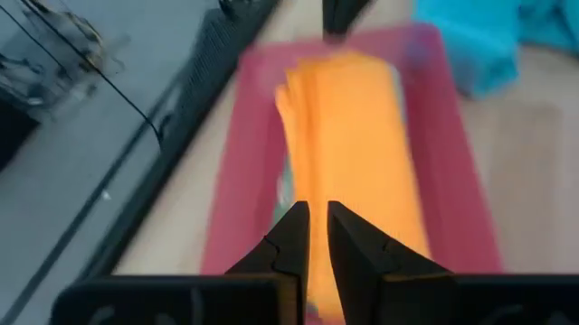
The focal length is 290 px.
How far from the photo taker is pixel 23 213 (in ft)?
5.400

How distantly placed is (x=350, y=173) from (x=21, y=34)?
11.304 ft

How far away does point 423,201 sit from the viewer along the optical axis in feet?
0.811

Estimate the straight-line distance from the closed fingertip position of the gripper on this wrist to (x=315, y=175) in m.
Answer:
0.095

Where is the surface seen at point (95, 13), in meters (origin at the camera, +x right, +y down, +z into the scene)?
(-1.695, -1.311, 2.495)

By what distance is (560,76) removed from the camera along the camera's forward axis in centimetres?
27.5

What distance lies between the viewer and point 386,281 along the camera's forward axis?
0.056 metres

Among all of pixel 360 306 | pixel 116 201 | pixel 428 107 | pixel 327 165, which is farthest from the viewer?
pixel 116 201

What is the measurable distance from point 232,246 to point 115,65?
7.616 ft

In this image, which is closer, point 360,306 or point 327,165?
point 360,306

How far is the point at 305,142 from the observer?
22.4cm

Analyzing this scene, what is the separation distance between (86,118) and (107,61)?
1.601 feet

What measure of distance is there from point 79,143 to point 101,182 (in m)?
0.414

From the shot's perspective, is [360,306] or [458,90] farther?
[458,90]

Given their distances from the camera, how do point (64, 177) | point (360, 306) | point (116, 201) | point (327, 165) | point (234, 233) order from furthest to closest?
point (64, 177)
point (116, 201)
point (234, 233)
point (327, 165)
point (360, 306)

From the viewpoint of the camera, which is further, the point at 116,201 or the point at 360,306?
the point at 116,201

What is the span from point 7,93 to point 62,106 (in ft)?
1.131

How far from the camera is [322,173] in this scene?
201 millimetres

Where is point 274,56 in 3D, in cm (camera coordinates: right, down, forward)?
(-1.7, -10.7, 28.9)

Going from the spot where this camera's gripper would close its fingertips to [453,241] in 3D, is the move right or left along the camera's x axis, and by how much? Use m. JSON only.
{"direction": "right", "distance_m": 0.115}

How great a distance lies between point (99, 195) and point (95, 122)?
1.878ft

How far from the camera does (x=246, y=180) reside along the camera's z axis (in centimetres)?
27.2

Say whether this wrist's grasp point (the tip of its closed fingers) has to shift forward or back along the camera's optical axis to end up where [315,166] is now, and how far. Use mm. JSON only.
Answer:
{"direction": "forward", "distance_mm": 98}

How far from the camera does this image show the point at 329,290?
0.173 meters

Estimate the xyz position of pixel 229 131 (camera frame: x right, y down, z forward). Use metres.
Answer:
(-0.055, -0.029, 0.255)

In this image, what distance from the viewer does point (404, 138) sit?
203 millimetres

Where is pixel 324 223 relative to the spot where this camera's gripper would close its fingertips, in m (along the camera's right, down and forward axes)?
(0.011, 0.018, 0.077)
